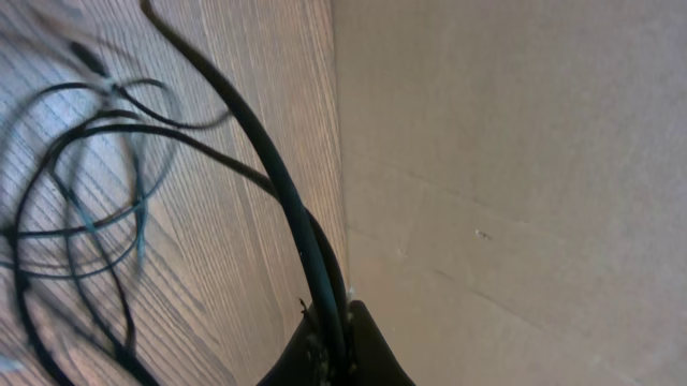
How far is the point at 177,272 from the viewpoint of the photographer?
38.6cm

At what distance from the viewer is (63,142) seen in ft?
0.883

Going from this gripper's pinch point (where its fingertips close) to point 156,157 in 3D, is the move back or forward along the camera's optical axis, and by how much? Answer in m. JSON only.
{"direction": "forward", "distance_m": 0.230}

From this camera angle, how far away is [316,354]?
2.53 inches

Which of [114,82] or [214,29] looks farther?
[214,29]

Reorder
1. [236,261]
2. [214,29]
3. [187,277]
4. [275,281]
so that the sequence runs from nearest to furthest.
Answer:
[214,29]
[187,277]
[236,261]
[275,281]

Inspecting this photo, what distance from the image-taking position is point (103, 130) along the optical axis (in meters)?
0.287

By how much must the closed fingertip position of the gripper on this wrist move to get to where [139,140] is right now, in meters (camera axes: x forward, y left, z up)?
(0.214, 0.183, 0.081)

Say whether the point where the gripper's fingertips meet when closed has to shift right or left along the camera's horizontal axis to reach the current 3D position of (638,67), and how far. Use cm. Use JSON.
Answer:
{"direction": "right", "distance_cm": 21.8}

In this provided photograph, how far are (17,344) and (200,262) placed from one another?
6.41 inches

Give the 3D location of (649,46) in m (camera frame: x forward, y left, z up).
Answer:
(0.247, -0.218, 0.105)

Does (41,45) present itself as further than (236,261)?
No

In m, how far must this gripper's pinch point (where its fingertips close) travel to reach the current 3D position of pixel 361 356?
0.033

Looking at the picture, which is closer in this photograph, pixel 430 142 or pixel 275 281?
pixel 430 142

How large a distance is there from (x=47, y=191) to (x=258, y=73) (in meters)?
0.216

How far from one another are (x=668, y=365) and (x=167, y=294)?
0.519 metres

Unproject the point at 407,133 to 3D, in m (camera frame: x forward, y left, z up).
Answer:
(0.426, -0.077, 0.074)

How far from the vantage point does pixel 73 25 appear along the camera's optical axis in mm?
250

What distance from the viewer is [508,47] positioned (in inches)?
12.14

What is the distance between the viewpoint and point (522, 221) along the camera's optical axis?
376mm

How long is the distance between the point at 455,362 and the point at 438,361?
0.130 ft

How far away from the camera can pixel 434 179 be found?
1.414 feet

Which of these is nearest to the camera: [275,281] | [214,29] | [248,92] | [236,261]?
[214,29]

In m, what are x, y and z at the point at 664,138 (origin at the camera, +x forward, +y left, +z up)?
(0.263, -0.244, 0.042)

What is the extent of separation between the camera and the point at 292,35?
15.35 inches

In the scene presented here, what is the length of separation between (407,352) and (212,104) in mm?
554

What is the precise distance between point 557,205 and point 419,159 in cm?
15.8
